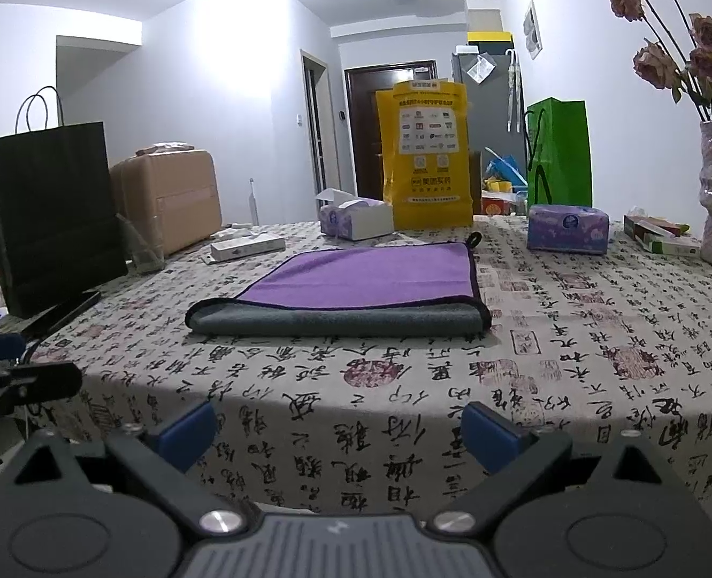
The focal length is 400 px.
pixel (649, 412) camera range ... 19.5 cm.
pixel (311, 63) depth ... 369.6 cm.
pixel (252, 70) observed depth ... 278.6 cm.
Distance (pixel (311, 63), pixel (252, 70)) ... 116.0 cm.
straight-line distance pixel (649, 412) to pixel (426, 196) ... 63.1 cm.
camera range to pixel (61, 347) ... 37.9 cm.
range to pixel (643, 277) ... 42.8 cm.
